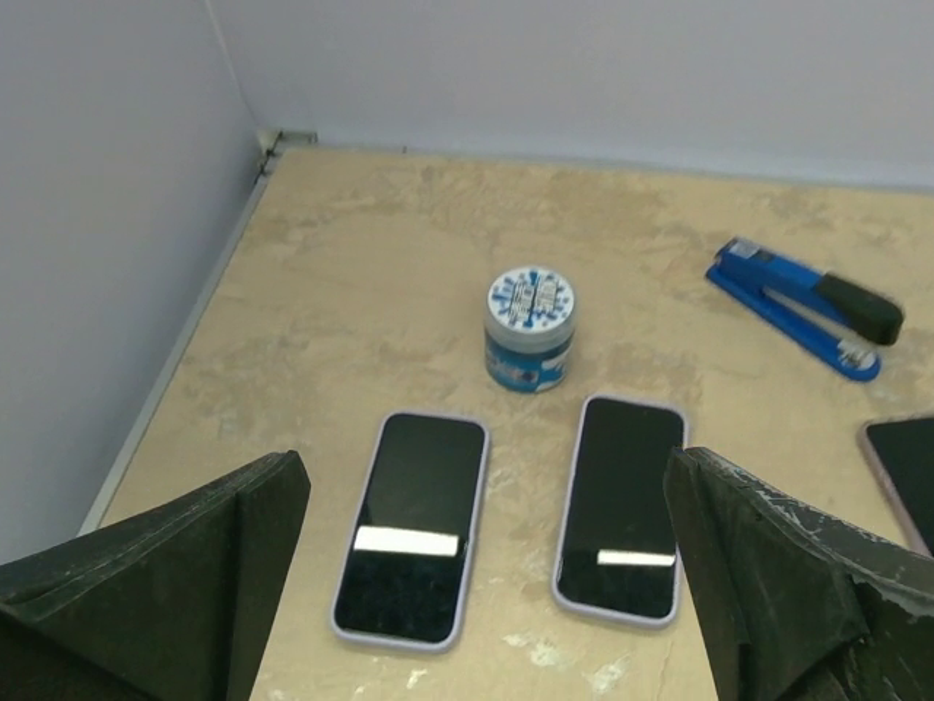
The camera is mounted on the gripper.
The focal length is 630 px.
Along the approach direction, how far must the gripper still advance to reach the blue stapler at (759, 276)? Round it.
30 centimeters

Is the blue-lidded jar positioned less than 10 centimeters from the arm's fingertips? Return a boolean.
false

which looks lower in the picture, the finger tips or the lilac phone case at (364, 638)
the lilac phone case at (364, 638)

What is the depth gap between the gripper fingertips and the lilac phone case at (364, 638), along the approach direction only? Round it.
4 centimeters

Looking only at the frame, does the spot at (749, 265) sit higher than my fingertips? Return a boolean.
true

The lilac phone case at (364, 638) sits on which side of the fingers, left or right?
left

